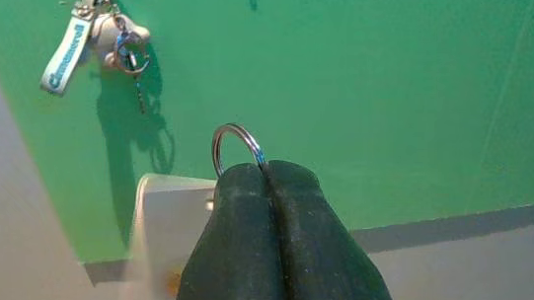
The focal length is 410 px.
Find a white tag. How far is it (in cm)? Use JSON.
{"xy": [71, 46], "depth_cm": 24.8}
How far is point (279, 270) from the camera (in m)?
0.06
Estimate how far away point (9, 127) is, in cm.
32.5
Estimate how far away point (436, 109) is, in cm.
34.3
